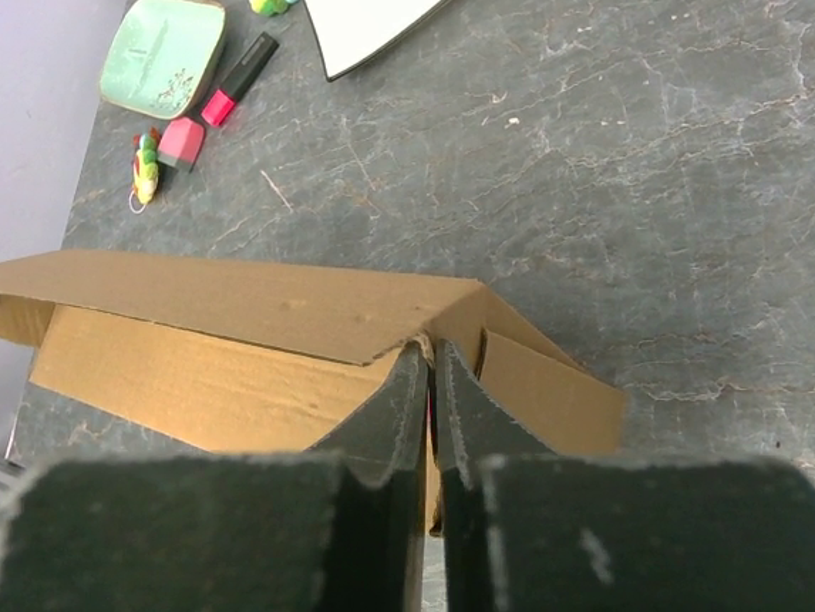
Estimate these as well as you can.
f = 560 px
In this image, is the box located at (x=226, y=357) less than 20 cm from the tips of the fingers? Yes
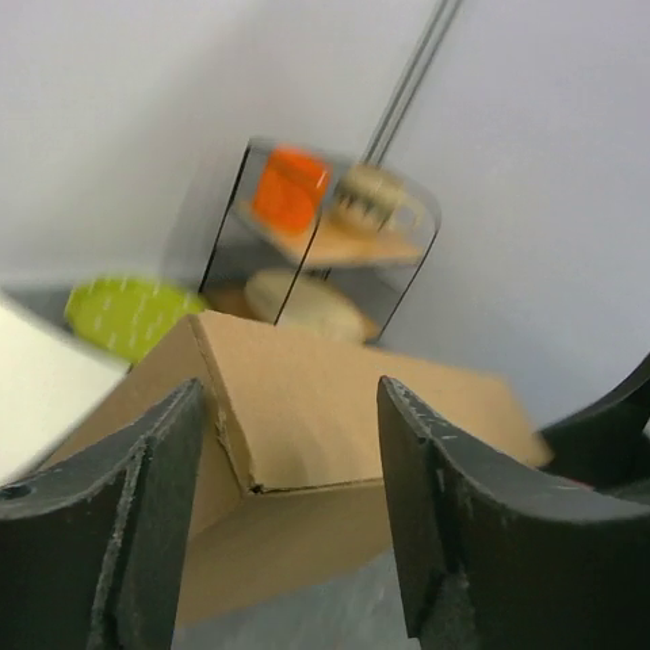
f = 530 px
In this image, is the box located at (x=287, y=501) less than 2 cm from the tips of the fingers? No
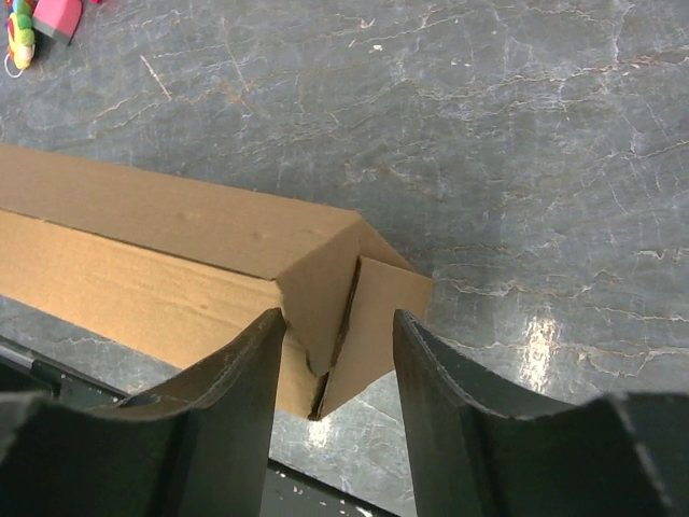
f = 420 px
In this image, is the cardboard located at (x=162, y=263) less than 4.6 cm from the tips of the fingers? No
